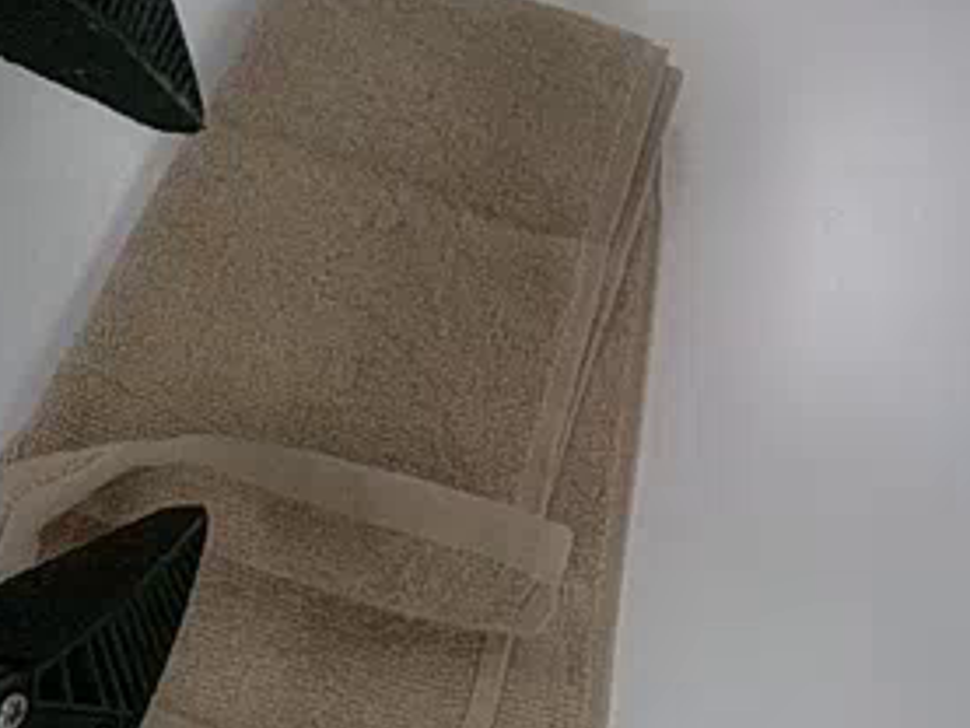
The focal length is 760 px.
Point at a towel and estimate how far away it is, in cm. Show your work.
Pixel: (351, 372)
Endpoints: (87, 319), (641, 383)
Size in the image = √((641 - 87)² + (383 - 319)²) = 558 px
Real size ≈ 20.0 cm
Depth = focal length · real size / size in the image = 760 · 20.0 / 558 = 27.2 cm
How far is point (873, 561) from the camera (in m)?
0.296
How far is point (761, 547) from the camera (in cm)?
28.8
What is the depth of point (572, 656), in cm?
25.0
